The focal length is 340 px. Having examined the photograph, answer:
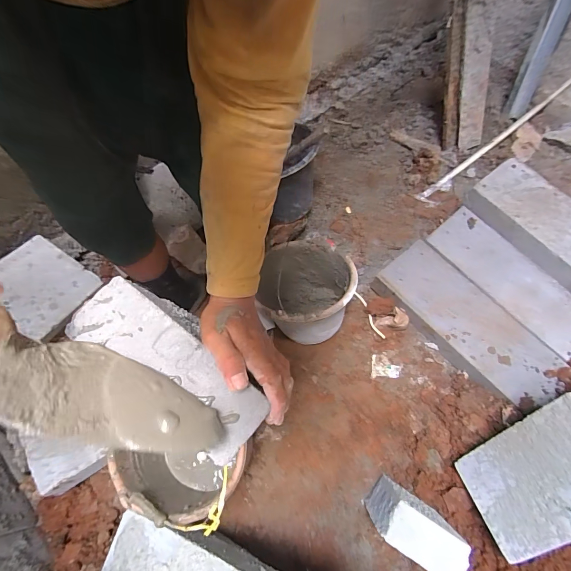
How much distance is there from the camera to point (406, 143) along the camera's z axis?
50.26 inches

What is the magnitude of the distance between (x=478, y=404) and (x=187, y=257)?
2.937ft

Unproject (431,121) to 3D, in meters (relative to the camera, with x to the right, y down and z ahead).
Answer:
(0.569, -0.620, 1.318)

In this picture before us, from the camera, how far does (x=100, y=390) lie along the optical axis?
10.98 inches

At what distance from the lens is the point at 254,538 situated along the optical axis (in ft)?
2.340

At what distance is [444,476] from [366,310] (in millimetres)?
470

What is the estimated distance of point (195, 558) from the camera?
0.538 metres

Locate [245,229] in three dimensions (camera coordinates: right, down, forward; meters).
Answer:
(-0.038, -0.055, 0.356)

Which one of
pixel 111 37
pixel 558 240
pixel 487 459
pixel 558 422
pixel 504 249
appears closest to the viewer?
pixel 111 37

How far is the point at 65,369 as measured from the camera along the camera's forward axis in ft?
0.925

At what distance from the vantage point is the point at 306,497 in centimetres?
73.8

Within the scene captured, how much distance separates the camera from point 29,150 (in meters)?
0.489

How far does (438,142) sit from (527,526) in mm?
1227

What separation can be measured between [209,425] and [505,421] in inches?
31.81

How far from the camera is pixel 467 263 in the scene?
972 millimetres

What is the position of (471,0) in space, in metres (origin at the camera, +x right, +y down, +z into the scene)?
(0.537, -0.805, 0.999)

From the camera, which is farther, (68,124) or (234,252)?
(68,124)

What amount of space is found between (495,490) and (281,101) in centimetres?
79.5

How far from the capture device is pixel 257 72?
29.8 cm

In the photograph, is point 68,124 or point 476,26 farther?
point 476,26

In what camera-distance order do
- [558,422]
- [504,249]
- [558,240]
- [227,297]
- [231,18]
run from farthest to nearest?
1. [504,249]
2. [558,240]
3. [558,422]
4. [227,297]
5. [231,18]

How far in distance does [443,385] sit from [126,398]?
834 mm

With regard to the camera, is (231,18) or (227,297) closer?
(231,18)
